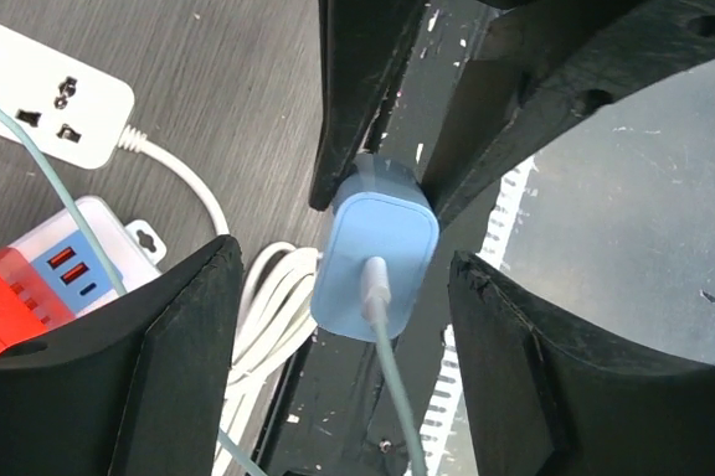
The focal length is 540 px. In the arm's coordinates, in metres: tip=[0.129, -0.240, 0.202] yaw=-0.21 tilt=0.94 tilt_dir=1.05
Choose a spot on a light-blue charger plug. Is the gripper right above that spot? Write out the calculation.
Light-blue charger plug: pixel (387, 227)
Where the gripper would land: (344, 254)
Error right in the picture ≈ 0.006 m
Error up in the picture ≈ 0.009 m
Picture right, in the arm's axes = (cos(yaw), sin(yaw)) = (cos(-0.21), sin(-0.21)) = (0.978, -0.208)
Picture up, in the arm's axes = (-sin(yaw), cos(yaw)) = (0.208, 0.978)
Move = error right · picture right + error up · picture up = 0.006 · (0.978, -0.208) + 0.009 · (0.208, 0.978) = (0.008, 0.008) m
New position = tip + move = (0.129, -0.240) + (0.008, 0.008) = (0.137, -0.232) m
Length of the move = √(0.008² + 0.008²) = 0.011 m
Lined up (within 0.02 m)? 0.011 < 0.02, so yes
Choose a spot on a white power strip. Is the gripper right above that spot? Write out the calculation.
White power strip: pixel (76, 132)
Where the gripper would land: (344, 254)
Error right in the picture ≈ -0.080 m
Error up in the picture ≈ 0.048 m
Picture right, in the arm's axes = (cos(yaw), sin(yaw)) = (cos(-0.21), sin(-0.21)) = (0.978, -0.208)
Picture up, in the arm's axes = (-sin(yaw), cos(yaw)) = (0.208, 0.978)
Move = error right · picture right + error up · picture up = -0.080 · (0.978, -0.208) + 0.048 · (0.208, 0.978) = (-0.068, 0.064) m
New position = tip + move = (0.129, -0.240) + (-0.068, 0.064) = (0.061, -0.176) m
Length of the move = √((-0.068)² + 0.064²) = 0.093 m
Lined up (within 0.02 m)? 0.093 ≥ 0.02, so no
